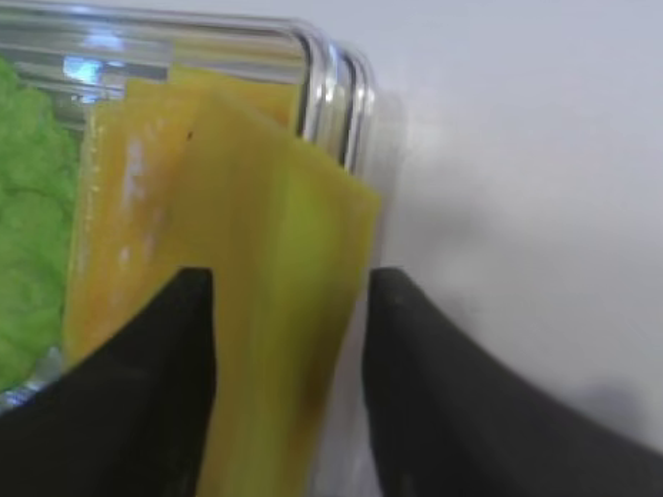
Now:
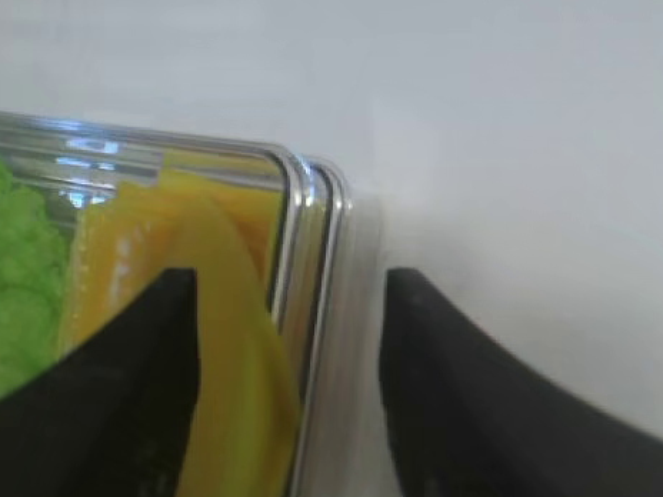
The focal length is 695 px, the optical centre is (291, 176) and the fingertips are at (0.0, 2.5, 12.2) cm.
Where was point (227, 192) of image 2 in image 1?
[243, 89]
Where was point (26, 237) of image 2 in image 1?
[34, 140]
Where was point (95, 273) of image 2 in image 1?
[106, 174]
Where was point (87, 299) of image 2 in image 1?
[100, 200]
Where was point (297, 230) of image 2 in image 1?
[319, 116]
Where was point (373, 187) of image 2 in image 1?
[393, 85]
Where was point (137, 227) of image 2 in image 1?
[149, 125]
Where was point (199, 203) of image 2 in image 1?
[213, 101]
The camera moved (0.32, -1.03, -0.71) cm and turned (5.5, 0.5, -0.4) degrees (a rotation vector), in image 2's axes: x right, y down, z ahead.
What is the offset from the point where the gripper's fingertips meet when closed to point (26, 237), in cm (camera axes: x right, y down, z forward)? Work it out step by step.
In image 1: (34, 140)
Lens distortion: small
Corrected for the turn = (34, 140) rotated by (-5.5, -0.5, 0.4) degrees = (27, 205)
Shift in y = 205 - 237 = -32 px
Pixels from centre = 205 - 176 = 29 px
Depth = (focal length * move down - pixels from centre * move ahead) / shift = (695 * (-1.03) - 29 * (-0.71)) / (-32) = (-715.85 - (-20.59)) / (-32) = -695.26 / (-32) = 21.7 cm
Right of the camera = (x - centre x) * depth / focal length = (26 - 291) * 21.7 / 695 = -8.3 cm
Down from the camera = (y - centre y) * depth / focal length = (237 - 176) * 21.7 / 695 = 1.9 cm
Offset = (right, down, depth) - fingertips = (-8.3, 1.9, 21.7) - (0.0, 2.5, 12.2) = (-8.3, -0.6, 9.5) cm
Between the fingers? no
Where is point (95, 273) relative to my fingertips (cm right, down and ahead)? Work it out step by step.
In image 1: (106, 174)
Lens distortion: small
Corrected for the turn = (106, 174) rotated by (-5.5, -0.5, 0.4) degrees = (98, 240)
Shift in y = 240 - 273 = -33 px
Pixels from centre = 240 - 176 = 64 px
Depth = (focal length * move down - pixels from centre * move ahead) / shift = (695 * (-1.03) - 64 * (-0.71)) / (-33) = (-715.85 - (-45.44)) / (-33) = -670.41 / (-33) = 20.3 cm
Right of the camera = (x - centre x) * depth / focal length = (95 - 291) * 20.3 / 695 = -5.7 cm
Down from the camera = (y - centre y) * depth / focal length = (273 - 176) * 20.3 / 695 = 2.8 cm
Offset = (right, down, depth) - fingertips = (-5.7, 2.8, 20.3) - (0.0, 2.5, 12.2) = (-5.7, 0.3, 8.1) cm
Between the fingers? no
